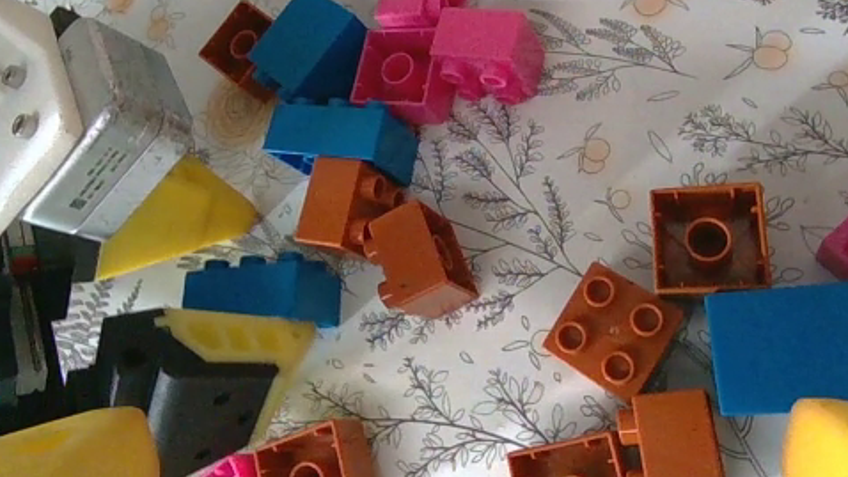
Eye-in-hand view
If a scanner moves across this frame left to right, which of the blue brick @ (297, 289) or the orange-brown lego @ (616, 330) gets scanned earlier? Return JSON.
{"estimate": "the blue brick"}
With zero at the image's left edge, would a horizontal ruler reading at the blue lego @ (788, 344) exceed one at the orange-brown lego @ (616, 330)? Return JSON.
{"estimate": "yes"}
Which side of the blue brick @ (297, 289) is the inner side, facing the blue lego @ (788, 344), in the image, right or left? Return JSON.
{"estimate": "right"}
